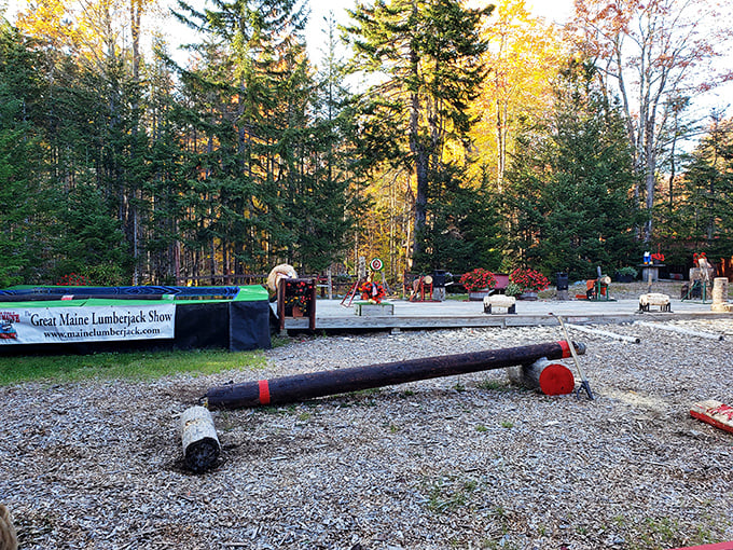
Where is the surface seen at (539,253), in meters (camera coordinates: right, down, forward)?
(7.02, -0.85, 18.00)

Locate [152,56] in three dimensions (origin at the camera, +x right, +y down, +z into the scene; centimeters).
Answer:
(-953, -972, 1975)

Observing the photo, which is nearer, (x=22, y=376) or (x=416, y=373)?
(x=416, y=373)

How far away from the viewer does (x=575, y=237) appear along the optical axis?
17.8 metres

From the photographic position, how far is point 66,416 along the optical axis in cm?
371

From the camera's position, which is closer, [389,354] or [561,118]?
[389,354]

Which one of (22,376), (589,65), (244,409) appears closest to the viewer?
(244,409)

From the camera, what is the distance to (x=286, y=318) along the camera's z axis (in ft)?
24.8

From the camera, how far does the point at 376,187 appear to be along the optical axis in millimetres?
21828

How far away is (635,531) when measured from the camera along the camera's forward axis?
217 centimetres

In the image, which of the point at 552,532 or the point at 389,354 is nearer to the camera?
the point at 552,532

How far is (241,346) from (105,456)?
3.53 m

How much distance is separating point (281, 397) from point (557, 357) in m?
2.81

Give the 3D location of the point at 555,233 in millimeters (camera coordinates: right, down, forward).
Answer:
(7320, -1606, 17156)

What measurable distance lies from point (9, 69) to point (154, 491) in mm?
17689

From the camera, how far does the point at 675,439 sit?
129 inches

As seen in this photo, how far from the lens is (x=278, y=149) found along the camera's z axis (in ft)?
46.5

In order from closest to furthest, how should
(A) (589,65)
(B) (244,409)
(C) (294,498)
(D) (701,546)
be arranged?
(D) (701,546)
(C) (294,498)
(B) (244,409)
(A) (589,65)

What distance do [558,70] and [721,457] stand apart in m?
20.0

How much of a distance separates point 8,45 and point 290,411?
18225 millimetres

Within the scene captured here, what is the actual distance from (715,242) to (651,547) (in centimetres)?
2118

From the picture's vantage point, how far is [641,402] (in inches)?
163

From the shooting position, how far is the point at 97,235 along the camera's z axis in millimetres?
13195
